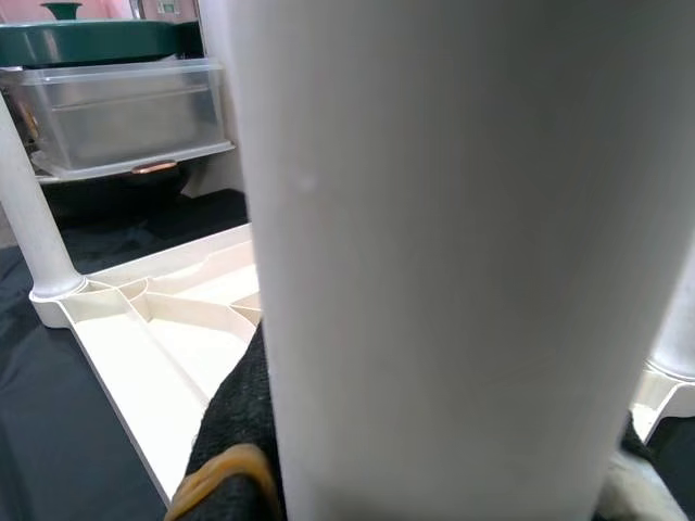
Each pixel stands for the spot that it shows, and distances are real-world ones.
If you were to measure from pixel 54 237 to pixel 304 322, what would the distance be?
0.345 m

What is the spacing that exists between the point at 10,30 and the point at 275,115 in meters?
0.621

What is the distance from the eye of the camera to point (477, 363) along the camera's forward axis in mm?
61

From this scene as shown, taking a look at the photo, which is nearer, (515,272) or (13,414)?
(515,272)

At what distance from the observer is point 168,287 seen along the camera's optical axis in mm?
366

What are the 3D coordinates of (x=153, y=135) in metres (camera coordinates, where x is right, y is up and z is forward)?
(-0.254, 0.152, 0.556)

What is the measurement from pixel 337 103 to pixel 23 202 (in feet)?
1.164

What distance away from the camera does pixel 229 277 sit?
0.392 meters

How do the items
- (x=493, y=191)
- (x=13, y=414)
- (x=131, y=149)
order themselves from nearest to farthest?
1. (x=493, y=191)
2. (x=13, y=414)
3. (x=131, y=149)

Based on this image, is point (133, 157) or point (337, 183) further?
point (133, 157)

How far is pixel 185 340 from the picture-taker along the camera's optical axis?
1.022 feet

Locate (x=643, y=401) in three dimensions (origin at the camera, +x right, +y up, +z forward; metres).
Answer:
(0.160, -0.081, 0.240)

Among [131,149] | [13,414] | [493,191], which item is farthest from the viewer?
[131,149]

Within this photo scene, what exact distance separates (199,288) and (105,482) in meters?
0.172

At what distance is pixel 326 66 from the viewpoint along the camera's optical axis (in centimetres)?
5.3

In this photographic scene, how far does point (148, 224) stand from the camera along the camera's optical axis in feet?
1.772

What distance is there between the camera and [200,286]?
0.378 meters

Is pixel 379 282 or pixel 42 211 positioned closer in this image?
pixel 379 282

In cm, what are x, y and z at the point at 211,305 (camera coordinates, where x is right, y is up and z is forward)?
(-10.4, -3.8, 32.4)

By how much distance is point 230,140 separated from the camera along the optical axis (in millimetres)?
619

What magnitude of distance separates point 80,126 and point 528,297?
58.2 cm

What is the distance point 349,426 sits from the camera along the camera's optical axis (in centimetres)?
7.1

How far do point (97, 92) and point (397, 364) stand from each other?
1.883 ft
